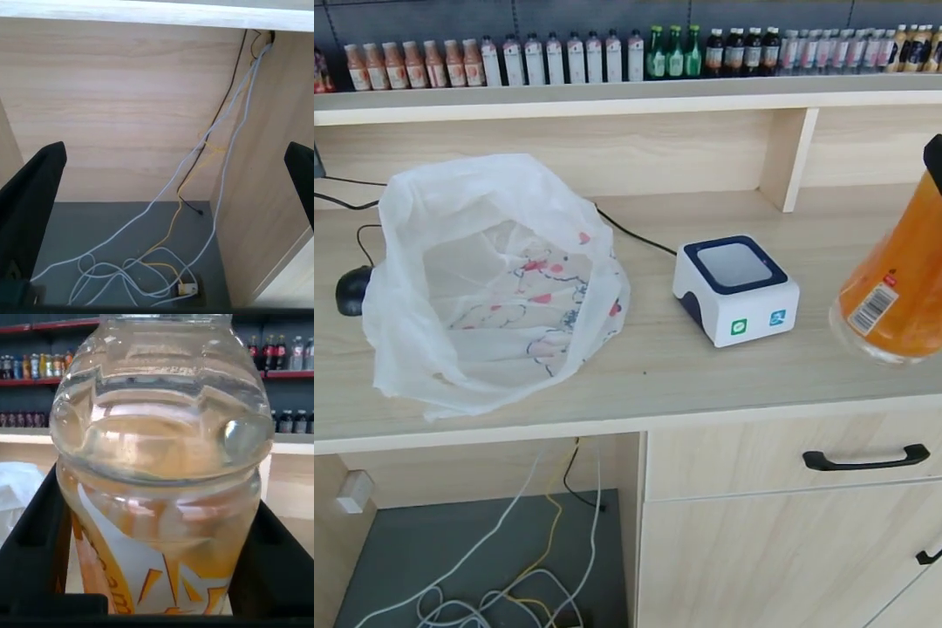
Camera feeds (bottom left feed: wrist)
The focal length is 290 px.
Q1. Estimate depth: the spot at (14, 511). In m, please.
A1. 0.55

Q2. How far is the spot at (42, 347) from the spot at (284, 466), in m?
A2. 2.10

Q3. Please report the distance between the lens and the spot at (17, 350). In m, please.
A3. 2.11

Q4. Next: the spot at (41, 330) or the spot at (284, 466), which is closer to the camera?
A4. spot at (284, 466)

